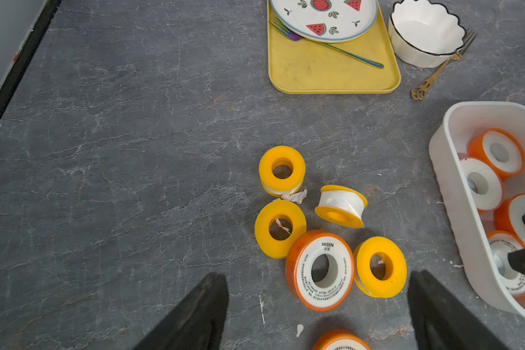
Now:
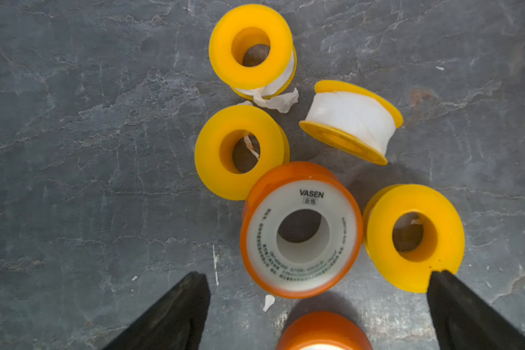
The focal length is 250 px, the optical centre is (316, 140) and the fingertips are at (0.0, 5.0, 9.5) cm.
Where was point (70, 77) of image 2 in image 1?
[155, 189]
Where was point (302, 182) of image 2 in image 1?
[322, 237]
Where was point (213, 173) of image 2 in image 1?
[266, 241]
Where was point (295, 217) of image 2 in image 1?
[318, 261]
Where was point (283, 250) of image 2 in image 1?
[314, 280]
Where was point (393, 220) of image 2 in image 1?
[369, 258]
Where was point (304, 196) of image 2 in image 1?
[324, 246]
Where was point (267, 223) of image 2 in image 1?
[306, 263]
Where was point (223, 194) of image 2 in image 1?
[272, 254]
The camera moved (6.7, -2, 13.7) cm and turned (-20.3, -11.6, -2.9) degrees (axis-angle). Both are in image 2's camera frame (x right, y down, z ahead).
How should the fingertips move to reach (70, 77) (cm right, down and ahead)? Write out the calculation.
Same point in image 1: (155, 189)
Lens distortion: small
Without the rotation = (155, 189) rotated by (20.3, 11.6, 2.9) degrees = (220, 93)
Parallax in x = 220 - 70 = 150 px
Pixels from centre = 220 - 316 = -96 px
Depth = (focal length * move right - pixels from centre * move ahead) / parallax = (250 * 6.7 - (-96) * 13.7) / 150 = (1675 - (-1315.2)) / 150 = 2990.2 / 150 = 19.9 cm
Right of the camera ≈ -19.7 cm
Down from the camera ≈ -4.7 cm
From the fingertips = (right, down, depth) - fingertips = (-19.7, -4.7, 19.9) - (0.0, 5.0, 9.5) = (-19.7, -9.7, 10.4) cm
If I closed now, would that point be between the fingertips? no
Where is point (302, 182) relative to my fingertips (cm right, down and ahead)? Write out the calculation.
Same point in image 1: (322, 237)
Lens distortion: small
Without the rotation = (322, 237) rotated by (20.3, 11.6, 2.9) degrees = (369, 146)
Parallax in x = 369 - 302 = 67 px
Pixels from centre = 369 - 316 = 53 px
Depth = (focal length * move right - pixels from centre * move ahead) / parallax = (250 * 6.7 - 53 * 13.7) / 67 = (1675 - 726.1) / 67 = 948.9 / 67 = 14.2 cm
Right of the camera ≈ -0.8 cm
Down from the camera ≈ 2.2 cm
From the fingertips = (right, down, depth) - fingertips = (-0.8, 2.2, 14.2) - (0.0, 5.0, 9.5) = (-0.8, -2.8, 4.7) cm
If I closed now, would that point be between the fingertips? no
